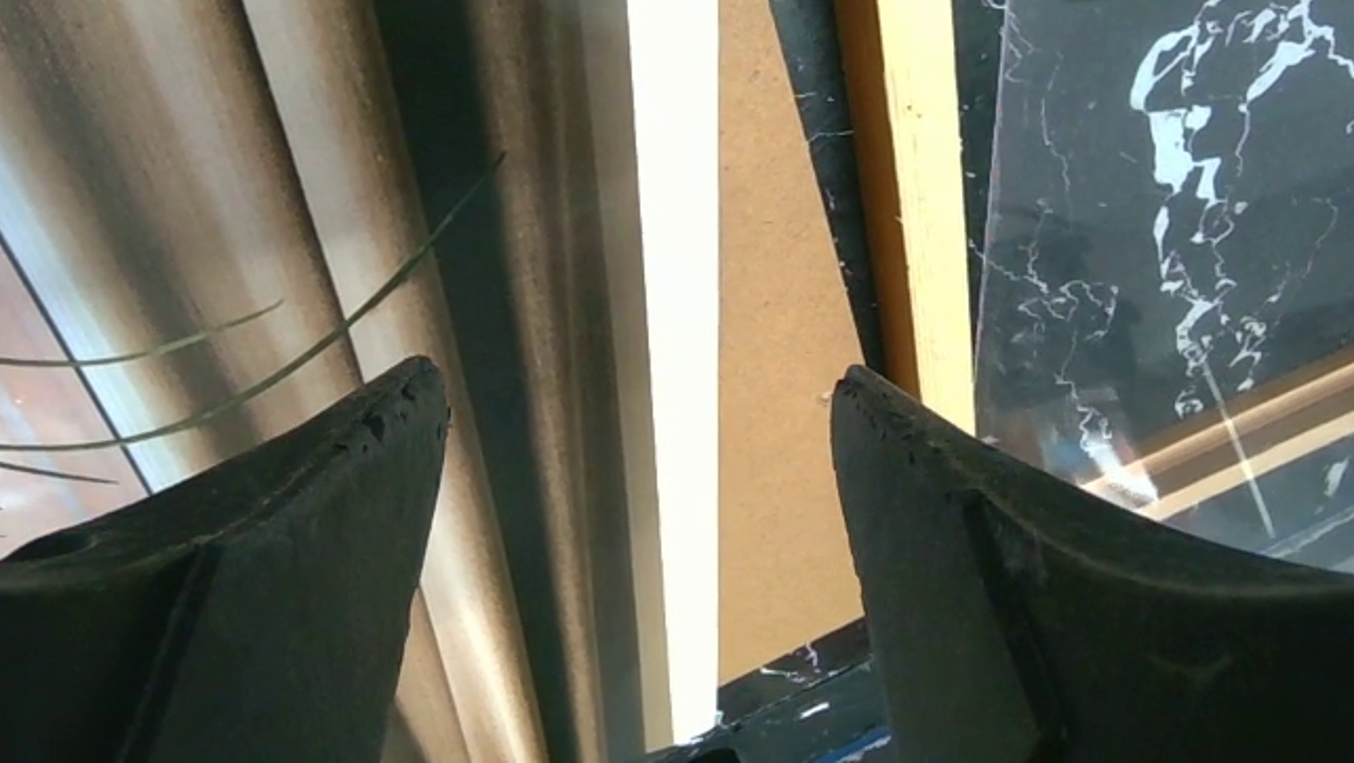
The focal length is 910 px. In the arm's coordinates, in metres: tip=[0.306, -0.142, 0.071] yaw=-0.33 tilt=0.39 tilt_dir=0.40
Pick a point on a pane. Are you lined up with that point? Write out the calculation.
Pane: pixel (1277, 142)
Going straight down, the gripper lands at: (565, 217)
Offset right in the picture ≈ 0.197 m
Offset up in the picture ≈ -0.013 m (measured in the arm's xy plane; from this camera angle, the point appears above the landing spot)
Picture right, in the arm's axes = (cos(yaw), sin(yaw)) = (cos(-0.33), sin(-0.33)) = (0.946, -0.324)
Picture up, in the arm's axes = (-sin(yaw), cos(yaw)) = (0.324, 0.946)
Move = offset right × picture right + offset up × picture up = 0.197 × (0.946, -0.324) + (-0.013) × (0.324, 0.946) = (0.182, -0.076) m
New position = tip + move = (0.306, -0.142) + (0.182, -0.076) = (0.488, -0.218) m
Length of the move = √(0.182² + (-0.076)²) = 0.197 m
Lined up (within 0.02 m)? 0.197 ≥ 0.02, so no
